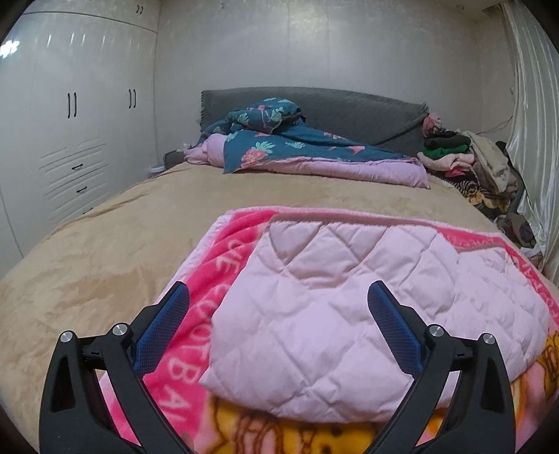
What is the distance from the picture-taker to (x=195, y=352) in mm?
247

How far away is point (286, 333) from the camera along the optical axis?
0.642ft

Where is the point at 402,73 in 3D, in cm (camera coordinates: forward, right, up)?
(153.7, 123.8, 153.2)

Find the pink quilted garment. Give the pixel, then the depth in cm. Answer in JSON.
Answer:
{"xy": [331, 311], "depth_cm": 22.2}

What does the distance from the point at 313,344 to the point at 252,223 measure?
421mm

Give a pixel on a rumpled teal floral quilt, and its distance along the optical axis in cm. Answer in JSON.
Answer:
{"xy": [278, 140], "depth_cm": 123.0}

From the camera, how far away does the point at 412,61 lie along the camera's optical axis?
1.447 m

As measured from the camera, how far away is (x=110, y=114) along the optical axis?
144.9 centimetres

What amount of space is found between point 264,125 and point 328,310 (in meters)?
1.302

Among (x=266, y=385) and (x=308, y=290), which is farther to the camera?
(x=308, y=290)

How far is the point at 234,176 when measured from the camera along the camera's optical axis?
113.4cm

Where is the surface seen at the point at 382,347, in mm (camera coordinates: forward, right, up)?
(176, 102, -120)

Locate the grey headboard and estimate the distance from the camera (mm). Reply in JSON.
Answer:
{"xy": [331, 104], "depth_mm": 1694}

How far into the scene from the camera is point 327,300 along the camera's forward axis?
238 mm

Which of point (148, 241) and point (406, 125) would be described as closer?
point (148, 241)

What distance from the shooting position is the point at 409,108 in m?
1.583

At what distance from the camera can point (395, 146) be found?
5.527ft

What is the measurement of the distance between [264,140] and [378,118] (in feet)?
3.780

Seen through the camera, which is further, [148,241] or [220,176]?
[220,176]

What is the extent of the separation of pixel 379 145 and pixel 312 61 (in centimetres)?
105.1

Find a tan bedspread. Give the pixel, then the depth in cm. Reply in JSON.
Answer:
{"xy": [99, 254], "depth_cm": 45.5}
